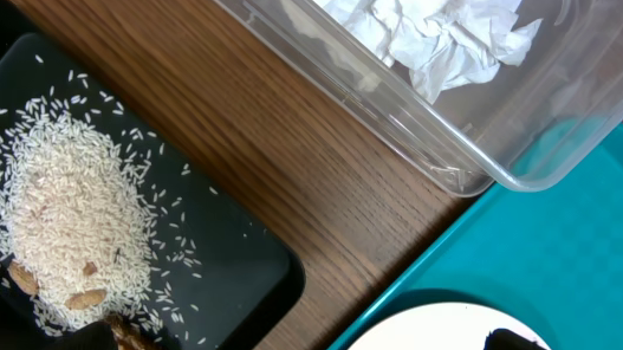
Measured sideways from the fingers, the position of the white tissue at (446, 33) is 0.086 m right.
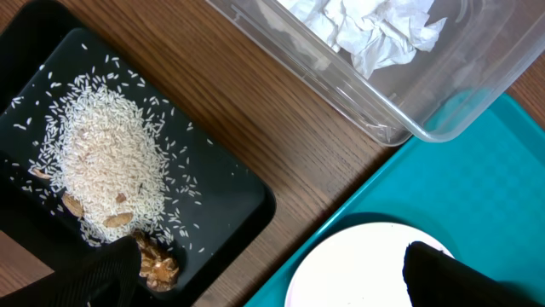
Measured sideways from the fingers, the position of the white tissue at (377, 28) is 0.086 m right.
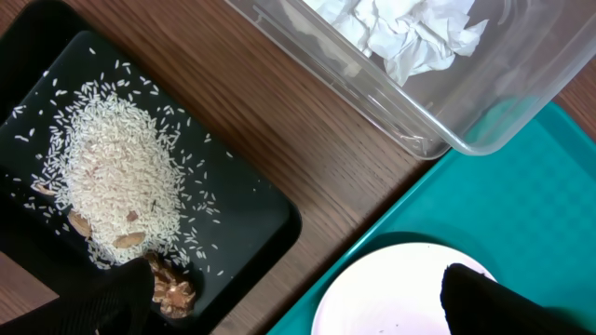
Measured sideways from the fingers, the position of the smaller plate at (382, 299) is 0.080 m right.
